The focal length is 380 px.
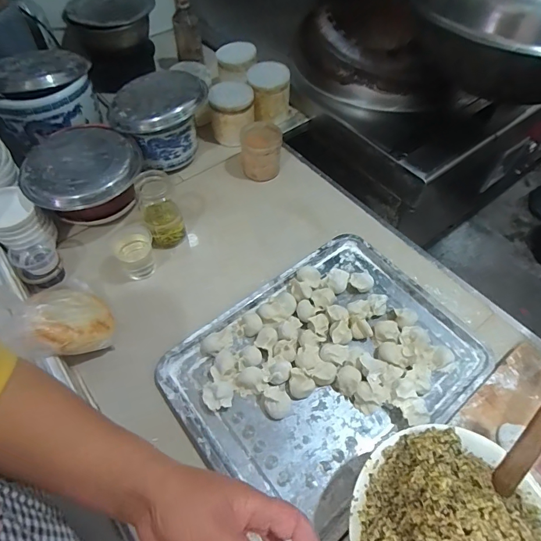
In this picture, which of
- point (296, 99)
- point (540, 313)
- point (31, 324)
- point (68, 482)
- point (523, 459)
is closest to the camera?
point (68, 482)

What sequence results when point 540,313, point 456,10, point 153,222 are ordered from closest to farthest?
point 153,222 → point 456,10 → point 540,313

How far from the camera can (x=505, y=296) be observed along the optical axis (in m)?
1.553

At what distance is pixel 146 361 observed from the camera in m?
0.616

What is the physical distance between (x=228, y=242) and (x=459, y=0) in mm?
667

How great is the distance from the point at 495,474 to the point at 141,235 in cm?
60.2

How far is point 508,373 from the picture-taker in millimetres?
565

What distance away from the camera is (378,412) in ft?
1.803

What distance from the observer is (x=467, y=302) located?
66.9 cm

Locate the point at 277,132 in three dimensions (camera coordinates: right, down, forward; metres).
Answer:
(0.015, -0.282, 0.784)

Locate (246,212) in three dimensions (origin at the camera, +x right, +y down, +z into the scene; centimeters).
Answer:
(-4.9, -11.9, 77.7)

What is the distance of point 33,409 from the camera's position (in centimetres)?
30.8

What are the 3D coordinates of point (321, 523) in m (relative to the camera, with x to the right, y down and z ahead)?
(0.062, 0.310, 0.468)

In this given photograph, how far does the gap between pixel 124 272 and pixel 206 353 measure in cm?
21.5

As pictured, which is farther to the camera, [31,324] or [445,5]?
[445,5]

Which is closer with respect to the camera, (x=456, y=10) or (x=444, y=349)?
(x=444, y=349)

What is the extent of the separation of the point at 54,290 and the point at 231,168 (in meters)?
0.445

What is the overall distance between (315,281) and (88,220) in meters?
0.429

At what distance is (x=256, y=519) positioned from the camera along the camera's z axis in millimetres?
281

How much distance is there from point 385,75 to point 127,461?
3.311 feet

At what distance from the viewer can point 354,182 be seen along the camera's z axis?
939 millimetres

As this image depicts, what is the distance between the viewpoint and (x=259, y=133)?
0.791 m

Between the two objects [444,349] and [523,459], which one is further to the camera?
[444,349]
